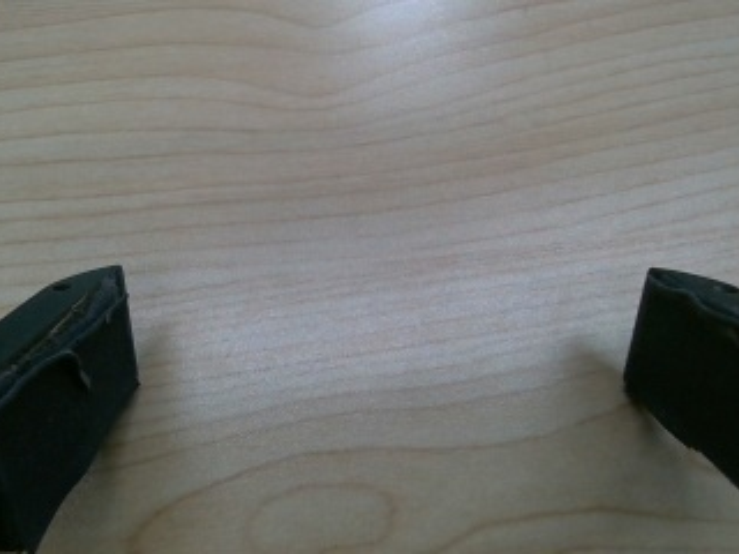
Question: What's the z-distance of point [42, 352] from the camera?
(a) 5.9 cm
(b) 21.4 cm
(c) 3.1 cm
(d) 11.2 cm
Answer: a

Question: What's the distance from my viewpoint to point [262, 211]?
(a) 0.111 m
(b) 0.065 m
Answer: a

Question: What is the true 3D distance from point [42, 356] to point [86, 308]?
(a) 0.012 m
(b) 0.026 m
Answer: a

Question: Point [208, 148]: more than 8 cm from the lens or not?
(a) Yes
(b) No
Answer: a

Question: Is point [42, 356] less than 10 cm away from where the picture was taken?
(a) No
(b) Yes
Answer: b

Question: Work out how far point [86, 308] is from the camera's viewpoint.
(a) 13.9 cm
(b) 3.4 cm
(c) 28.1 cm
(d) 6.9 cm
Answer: d

